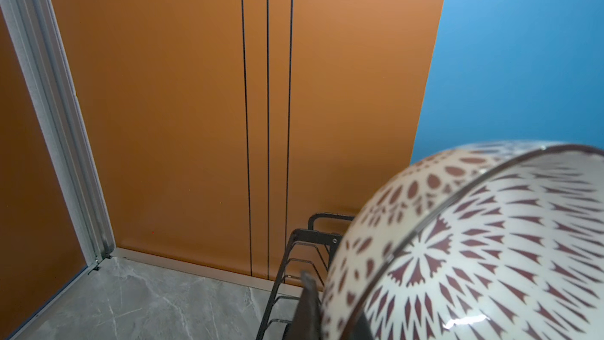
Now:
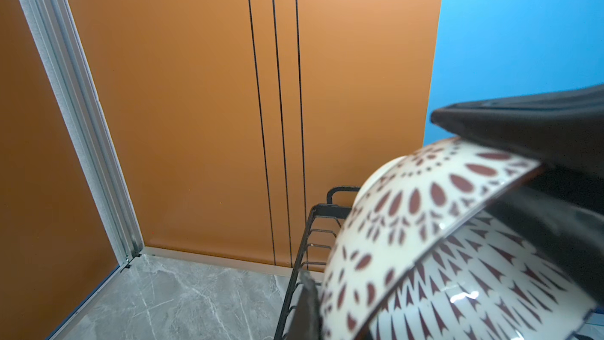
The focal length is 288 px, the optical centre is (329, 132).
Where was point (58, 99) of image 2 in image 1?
[32, 91]
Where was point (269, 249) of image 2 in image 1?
[246, 259]
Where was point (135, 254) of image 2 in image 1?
[105, 255]
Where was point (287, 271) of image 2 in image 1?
[264, 284]
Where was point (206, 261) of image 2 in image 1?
[180, 268]
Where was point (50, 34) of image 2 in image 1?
[27, 23]
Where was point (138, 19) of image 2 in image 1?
[123, 16]
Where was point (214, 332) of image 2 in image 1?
out of view
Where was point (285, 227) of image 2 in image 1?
[264, 239]
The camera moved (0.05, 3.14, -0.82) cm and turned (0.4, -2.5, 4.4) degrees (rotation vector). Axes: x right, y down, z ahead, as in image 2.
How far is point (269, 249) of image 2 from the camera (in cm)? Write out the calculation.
Match in image 1: (246, 259)
Lens distortion: small, but non-square pixels can throw off triangulation
Depth by eye ≈ 61.7 cm
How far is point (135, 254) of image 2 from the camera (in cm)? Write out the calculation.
Match in image 1: (105, 255)
Lens distortion: small, but non-square pixels can throw off triangulation
Depth by eye ≈ 66.4 cm
